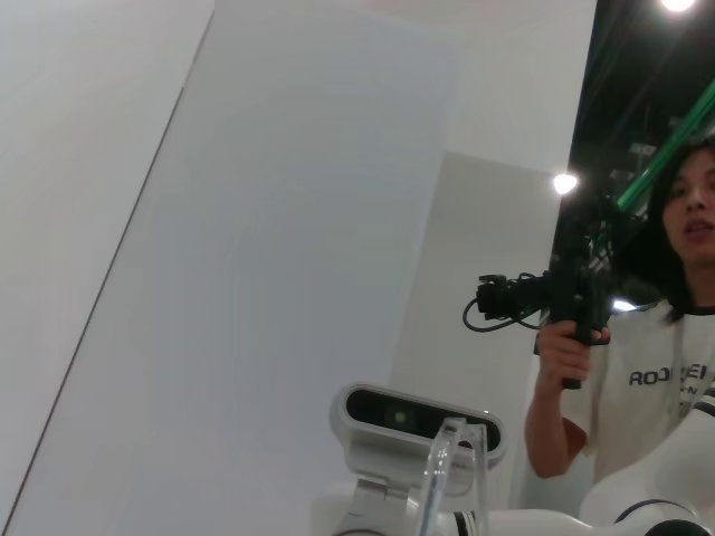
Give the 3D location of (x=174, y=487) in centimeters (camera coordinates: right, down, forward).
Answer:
(-20.2, 24.9, 78.9)

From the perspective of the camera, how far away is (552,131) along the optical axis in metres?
2.069

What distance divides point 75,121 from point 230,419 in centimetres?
37.8

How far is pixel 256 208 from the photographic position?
2.970ft

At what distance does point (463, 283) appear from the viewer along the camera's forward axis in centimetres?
188.2

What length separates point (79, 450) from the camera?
0.796 meters

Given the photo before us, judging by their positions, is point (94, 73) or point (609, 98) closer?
point (94, 73)

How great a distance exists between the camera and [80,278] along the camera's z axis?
0.801 meters

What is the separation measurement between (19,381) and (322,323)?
1.138 feet

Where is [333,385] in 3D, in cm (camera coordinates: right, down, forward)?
(-2.0, 14.2, 84.0)

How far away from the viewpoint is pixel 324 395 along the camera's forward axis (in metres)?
0.834

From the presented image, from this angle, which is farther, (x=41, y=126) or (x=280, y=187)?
(x=280, y=187)

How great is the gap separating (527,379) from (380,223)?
1019mm

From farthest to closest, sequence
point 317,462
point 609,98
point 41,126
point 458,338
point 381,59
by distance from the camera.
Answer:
point 609,98
point 458,338
point 381,59
point 317,462
point 41,126

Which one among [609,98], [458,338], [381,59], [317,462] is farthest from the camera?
[609,98]

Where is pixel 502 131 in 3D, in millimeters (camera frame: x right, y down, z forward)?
(461, -425, 2069)

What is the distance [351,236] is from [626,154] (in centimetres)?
377.9

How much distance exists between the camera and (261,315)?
2.823 feet

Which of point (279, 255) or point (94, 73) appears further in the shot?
point (279, 255)

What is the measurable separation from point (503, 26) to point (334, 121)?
1.479 m

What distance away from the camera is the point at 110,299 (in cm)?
84.7

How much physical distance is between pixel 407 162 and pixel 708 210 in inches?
18.36

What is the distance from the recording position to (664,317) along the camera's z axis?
43.75 inches
